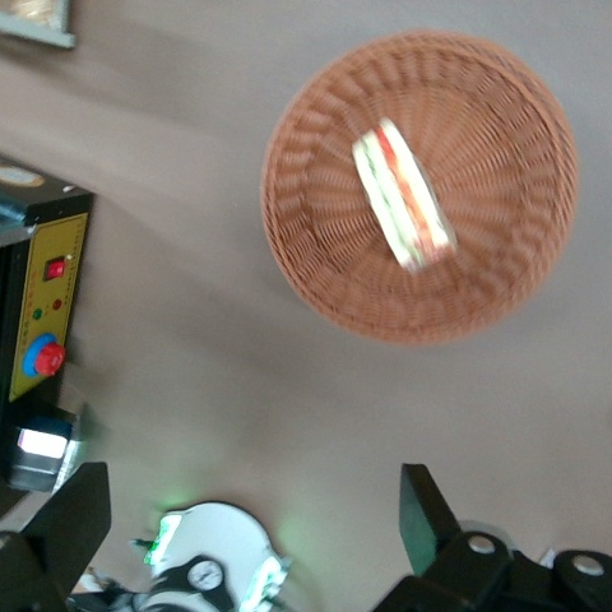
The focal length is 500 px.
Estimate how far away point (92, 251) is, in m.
0.631
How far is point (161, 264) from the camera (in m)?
0.616
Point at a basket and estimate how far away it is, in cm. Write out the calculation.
Location: (496, 273)
Edges: (264, 171), (573, 205)
Size in the image = sqrt((573 - 264)^2 + (205 - 171)^2) = 311 px
True size: about 28.9 cm
Depth = focal length * true size / size in the image = 500 * 28.9 / 311 = 46.5 cm
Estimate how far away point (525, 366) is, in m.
0.562
